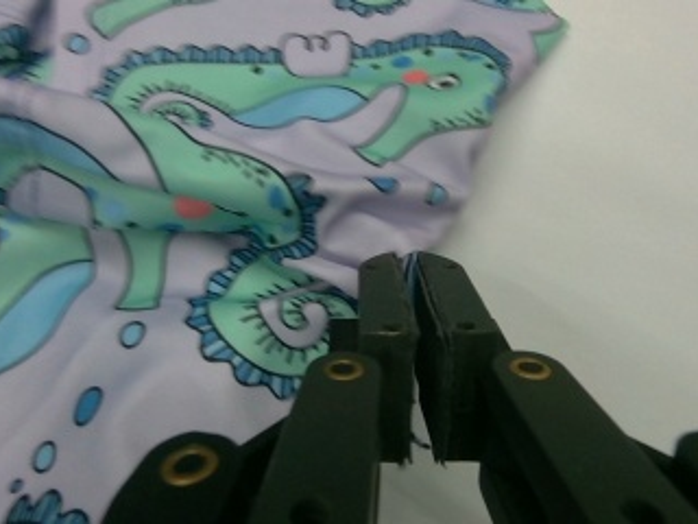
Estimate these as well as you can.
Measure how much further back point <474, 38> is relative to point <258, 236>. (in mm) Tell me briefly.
It's 63 millimeters deeper.
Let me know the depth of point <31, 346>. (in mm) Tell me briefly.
90 millimeters.
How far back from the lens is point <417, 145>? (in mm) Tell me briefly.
123 millimeters, roughly.
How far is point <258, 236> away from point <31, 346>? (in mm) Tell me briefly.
46 millimeters
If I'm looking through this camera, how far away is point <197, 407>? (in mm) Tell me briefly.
79 millimeters.
